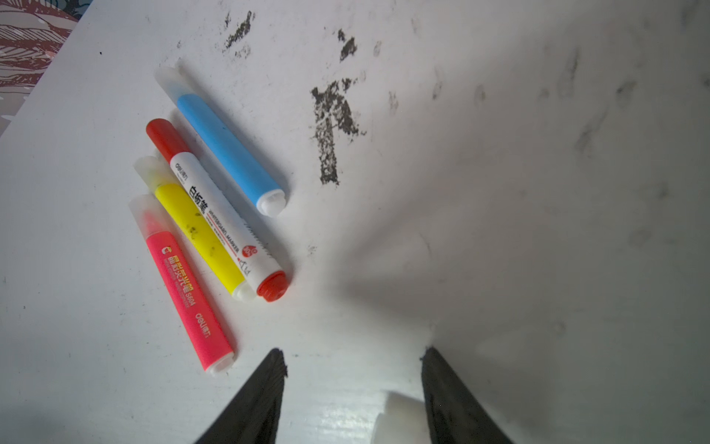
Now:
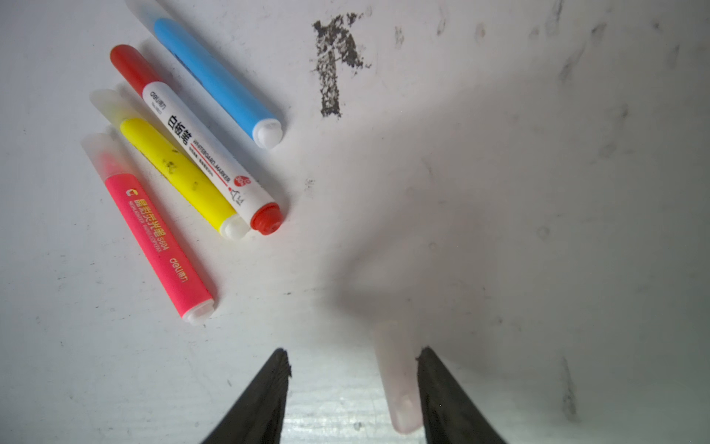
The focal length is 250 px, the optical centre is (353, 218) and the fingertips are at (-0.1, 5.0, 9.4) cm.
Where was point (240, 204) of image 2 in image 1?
[247, 275]
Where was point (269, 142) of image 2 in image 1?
[273, 212]
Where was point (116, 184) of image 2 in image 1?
[154, 242]
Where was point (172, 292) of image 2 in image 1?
[197, 346]
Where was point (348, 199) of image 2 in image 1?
[347, 268]
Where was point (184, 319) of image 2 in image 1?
[207, 372]
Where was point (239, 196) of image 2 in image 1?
[246, 267]
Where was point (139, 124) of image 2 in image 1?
[170, 190]
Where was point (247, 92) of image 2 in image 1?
[254, 161]
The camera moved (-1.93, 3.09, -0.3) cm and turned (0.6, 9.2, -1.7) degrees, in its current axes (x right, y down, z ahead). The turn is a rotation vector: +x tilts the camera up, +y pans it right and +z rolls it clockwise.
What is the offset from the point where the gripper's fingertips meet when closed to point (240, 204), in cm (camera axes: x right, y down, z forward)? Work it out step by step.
Same point in image 1: (247, 275)
Lens distortion: small
With the camera's turn undone = (247, 275) rotated by (-0.6, -9.2, 1.7) degrees = (193, 279)
Disparity in y = 279 − 204 = 75 px
Pixels from centre = 279 − 218 = 61 px
Depth = (focal length × move down − pixels from centre × move ahead) ÷ disparity = (250 × 3.09 − 61 × (-0.3)) ÷ 75 = (772.5 − (-18.3)) ÷ 75 = 790.8 ÷ 75 = 10.5 cm
Right of the camera = (x − centre x) × depth ÷ focal length = (240 − 353) × 10.5 ÷ 250 = -4.7 cm
Down from the camera = (y − centre y) × depth ÷ focal length = (204 − 218) × 10.5 ÷ 250 = -0.6 cm
From the fingertips = (right, down, depth) − fingertips = (-4.7, -0.6, 10.5) − (-0.1, 5.0, 9.4) = (-4.6, -5.6, 1.1) cm
Would the fingertips close on that exact spot? no
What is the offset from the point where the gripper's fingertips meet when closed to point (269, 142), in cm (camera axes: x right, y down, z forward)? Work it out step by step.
Same point in image 1: (273, 212)
Lens distortion: small
With the camera's turn undone = (273, 212) rotated by (-0.6, -9.2, 1.7) degrees = (226, 211)
Disparity in y = 211 − 142 = 69 px
Pixels from centre = 211 − 218 = -7 px
Depth = (focal length × move down − pixels from centre × move ahead) ÷ disparity = (250 × 3.09 − (-7) × (-0.3)) ÷ 69 = (772.5 − 2.1) ÷ 69 = 770.4 ÷ 69 = 11.2 cm
Right of the camera ≈ -3.8 cm
Down from the camera ≈ -3.2 cm
From the fingertips = (right, down, depth) − fingertips = (-3.8, -3.2, 11.2) − (-0.1, 5.0, 9.4) = (-3.7, -8.2, 1.8) cm
Would the fingertips close on that exact spot? no
